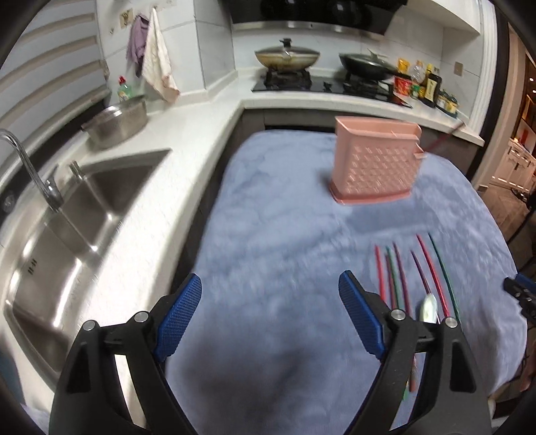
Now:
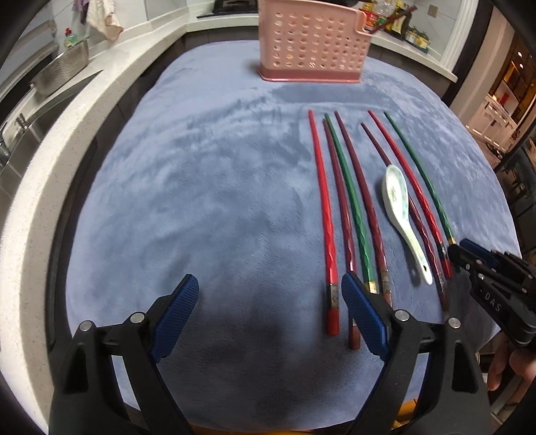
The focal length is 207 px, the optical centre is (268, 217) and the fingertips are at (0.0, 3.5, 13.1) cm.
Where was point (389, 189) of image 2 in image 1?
[425, 311]
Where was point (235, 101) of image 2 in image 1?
[319, 233]
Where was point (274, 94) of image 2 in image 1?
[347, 224]
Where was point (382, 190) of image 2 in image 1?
[420, 312]
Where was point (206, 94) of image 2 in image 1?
[291, 217]
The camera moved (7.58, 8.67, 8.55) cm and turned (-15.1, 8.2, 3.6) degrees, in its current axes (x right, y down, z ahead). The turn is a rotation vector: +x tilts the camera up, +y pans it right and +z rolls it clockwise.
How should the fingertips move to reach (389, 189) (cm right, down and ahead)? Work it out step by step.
Same point in image 1: (425, 311)
Lens distortion: too large to triangulate
Depth ≈ 17.2 cm
Right of the camera ≈ 11.6 cm
Down from the camera ≈ -2.7 cm
From the fingertips = (right, down, depth) − fingertips = (11.6, -2.7, 17.2) − (0.0, 3.5, 13.1) = (11.6, -6.2, 4.1) cm
Would closing now pinch that exact spot? no
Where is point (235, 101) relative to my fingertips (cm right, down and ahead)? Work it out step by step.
Same point in image 1: (319, 233)
Lens distortion: too large to triangulate
Depth ≈ 24.1 cm
Right of the camera ≈ -4.4 cm
Down from the camera ≈ -15.3 cm
From the fingertips = (right, down, depth) − fingertips = (-4.4, -15.3, 24.1) − (0.0, 3.5, 13.1) = (-4.4, -18.8, 11.0) cm
Would closing now pinch that exact spot? no
